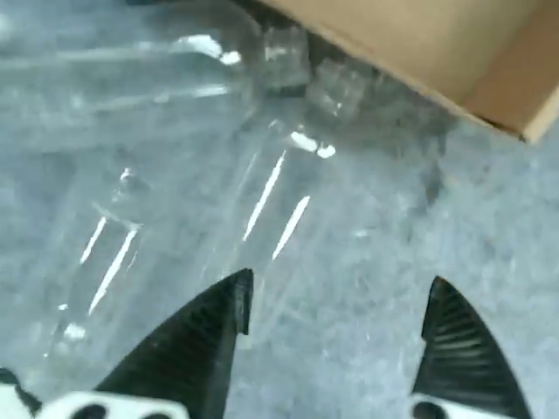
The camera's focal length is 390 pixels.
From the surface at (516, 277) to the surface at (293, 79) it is 137 mm.
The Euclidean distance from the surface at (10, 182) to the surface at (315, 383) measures 179 mm.
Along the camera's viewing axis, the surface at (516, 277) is 185 mm out.
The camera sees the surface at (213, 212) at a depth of 179 mm.
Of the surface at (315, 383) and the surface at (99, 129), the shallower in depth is the surface at (99, 129).
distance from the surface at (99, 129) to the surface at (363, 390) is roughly 184 mm
